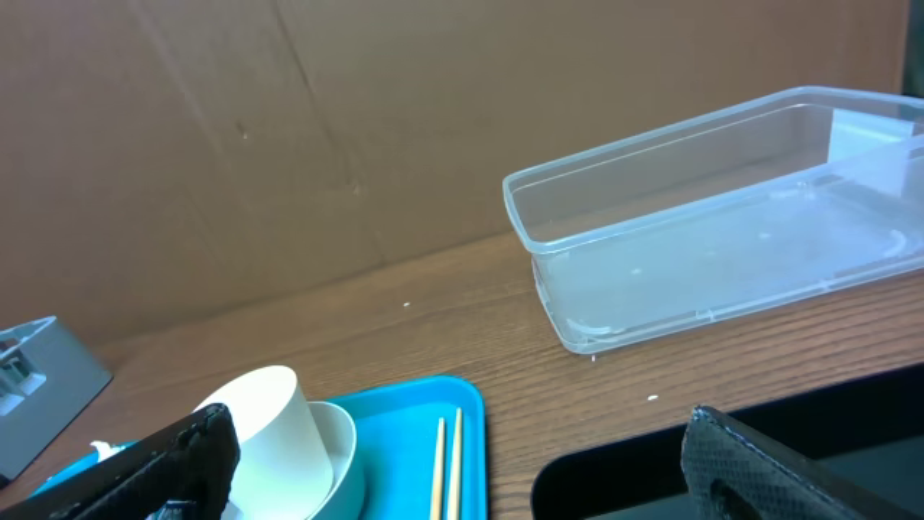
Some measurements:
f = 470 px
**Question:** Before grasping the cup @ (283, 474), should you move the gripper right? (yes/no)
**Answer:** No

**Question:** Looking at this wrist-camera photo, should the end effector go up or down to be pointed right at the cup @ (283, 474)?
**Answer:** Down

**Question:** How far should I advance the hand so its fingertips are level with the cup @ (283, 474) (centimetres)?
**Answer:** 12.6 centimeters

